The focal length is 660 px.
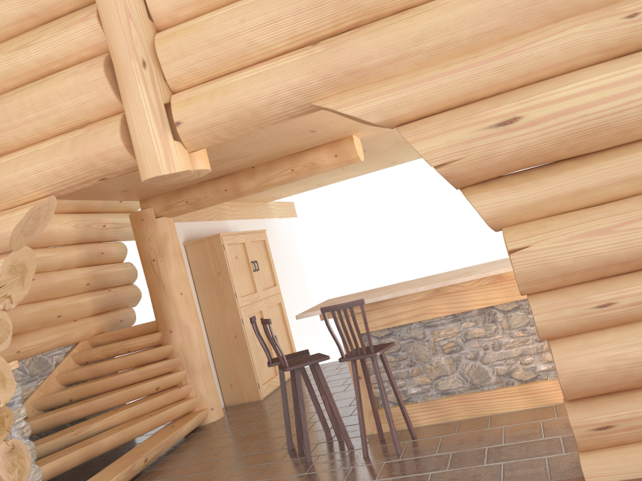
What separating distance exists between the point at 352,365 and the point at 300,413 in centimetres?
68

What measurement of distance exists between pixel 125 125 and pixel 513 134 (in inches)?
111

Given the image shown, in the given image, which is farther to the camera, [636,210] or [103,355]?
[103,355]

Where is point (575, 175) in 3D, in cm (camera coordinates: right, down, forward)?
(157, -41, 417)

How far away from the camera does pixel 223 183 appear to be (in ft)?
27.3

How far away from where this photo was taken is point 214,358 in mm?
9386

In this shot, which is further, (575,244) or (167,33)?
(167,33)

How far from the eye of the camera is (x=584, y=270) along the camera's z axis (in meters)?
4.10

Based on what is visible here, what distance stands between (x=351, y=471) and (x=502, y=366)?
1686 mm

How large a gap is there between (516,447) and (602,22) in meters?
3.01

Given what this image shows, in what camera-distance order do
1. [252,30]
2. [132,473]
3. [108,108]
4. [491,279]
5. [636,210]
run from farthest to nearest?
[132,473] → [491,279] → [108,108] → [252,30] → [636,210]

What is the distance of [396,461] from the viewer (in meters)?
5.31

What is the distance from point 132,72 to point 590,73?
10.1 ft

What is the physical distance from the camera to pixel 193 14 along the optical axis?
4899 mm

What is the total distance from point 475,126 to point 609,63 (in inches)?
33.7

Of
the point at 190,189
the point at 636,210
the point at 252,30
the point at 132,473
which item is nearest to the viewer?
the point at 636,210

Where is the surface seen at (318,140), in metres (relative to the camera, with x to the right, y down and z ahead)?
(-0.03, -1.15, 7.65)

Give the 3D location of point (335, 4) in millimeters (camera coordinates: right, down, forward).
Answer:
(94, -1581, 4457)

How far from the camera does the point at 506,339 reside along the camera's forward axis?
5.94 meters

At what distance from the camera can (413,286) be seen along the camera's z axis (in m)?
6.19

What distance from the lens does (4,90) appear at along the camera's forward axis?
5390mm

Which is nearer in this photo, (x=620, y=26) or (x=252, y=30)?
(x=620, y=26)

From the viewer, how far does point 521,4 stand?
13.5ft
